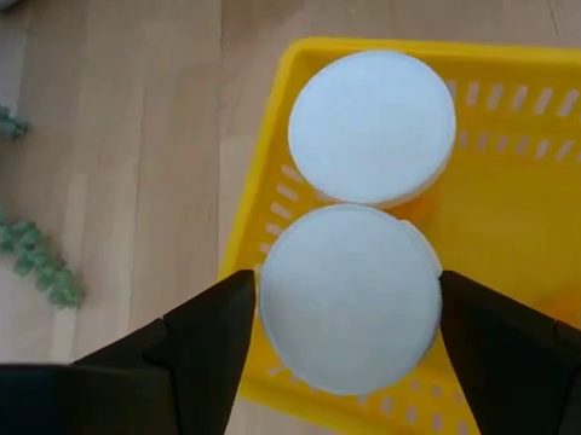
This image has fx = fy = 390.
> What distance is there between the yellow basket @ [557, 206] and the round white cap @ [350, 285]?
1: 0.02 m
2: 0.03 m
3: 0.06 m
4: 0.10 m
4: 0.10 m
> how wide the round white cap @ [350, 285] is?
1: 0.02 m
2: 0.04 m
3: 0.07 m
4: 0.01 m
2: 0.04 m
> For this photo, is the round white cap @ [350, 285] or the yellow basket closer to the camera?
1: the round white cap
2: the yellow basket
1: the round white cap
